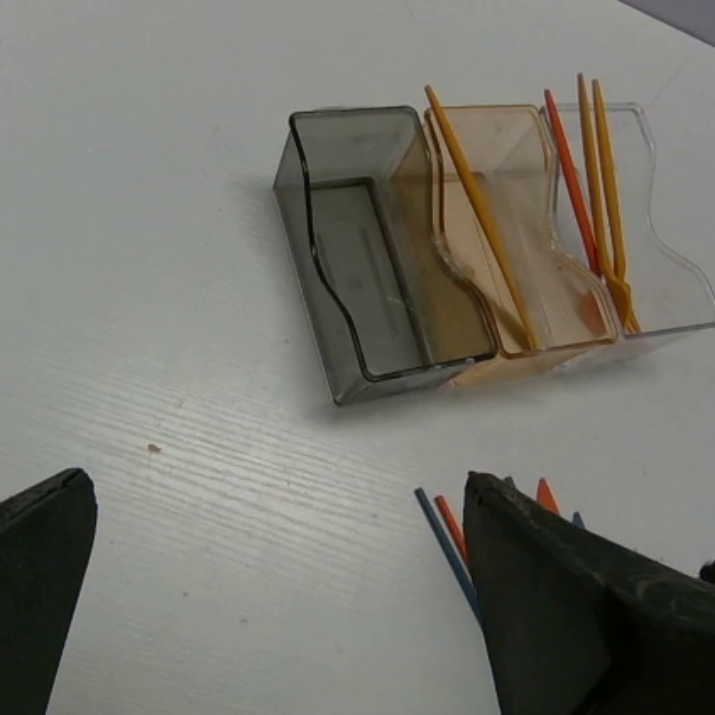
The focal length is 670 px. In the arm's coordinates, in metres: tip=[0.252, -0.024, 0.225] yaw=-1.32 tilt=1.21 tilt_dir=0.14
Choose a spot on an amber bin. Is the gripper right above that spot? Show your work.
Amber bin: at (516, 254)
Going straight down, the gripper lands at: (178, 565)
Offset right in the image ≈ 0.214 m
Offset up in the image ≈ 0.212 m
Image right, in the arm's axes = (cos(yaw), sin(yaw)) = (cos(-1.32), sin(-1.32)) = (0.248, -0.969)
Image up, in the arm's axes = (-sin(yaw), cos(yaw)) = (0.969, 0.248)
Move = offset right × image right + offset up × image up = 0.214 × (0.248, -0.969) + 0.212 × (0.969, 0.248) = (0.259, -0.155) m
New position = tip + move = (0.252, -0.024) + (0.259, -0.155) = (0.511, -0.179) m
Length of the move = √(0.259² + (-0.155)²) = 0.302 m
Lined up (within 0.02 m)? 0.302 ≥ 0.02, so no
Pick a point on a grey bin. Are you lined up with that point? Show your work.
Grey bin: at (365, 254)
Going straight down, the gripper lands at: (178, 565)
Offset right in the image ≈ 0.107 m
Offset up in the image ≈ 0.199 m
Image right, in the arm's axes = (cos(yaw), sin(yaw)) = (cos(-1.32), sin(-1.32)) = (0.248, -0.969)
Image up, in the arm's axes = (-sin(yaw), cos(yaw)) = (0.969, 0.248)
Move = offset right × image right + offset up × image up = 0.107 × (0.248, -0.969) + 0.199 × (0.969, 0.248) = (0.219, -0.054) m
New position = tip + move = (0.252, -0.024) + (0.219, -0.054) = (0.471, -0.078) m
Length of the move = √(0.219² + (-0.054)²) = 0.226 m
Lined up (within 0.02 m)? 0.226 ≥ 0.02, so no
